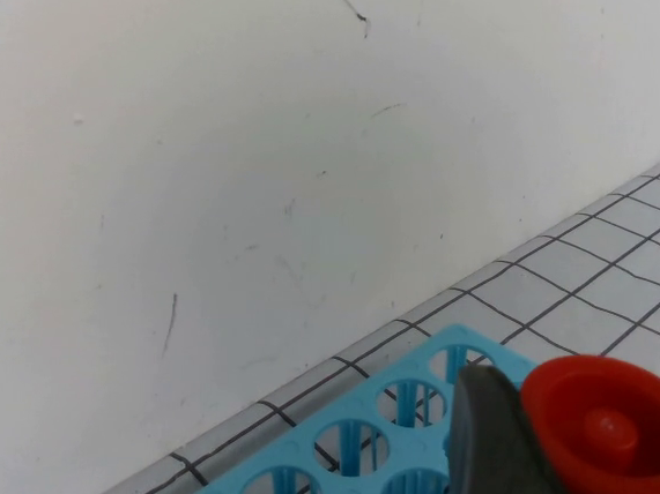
the point at (119,151)-the point at (627,231) closer to camera ... the point at (119,151)
sensor-to-point at (32,448) distance ... 0.290 m
Distance (the point at (627,231), the point at (22,362)) ... 0.422 m
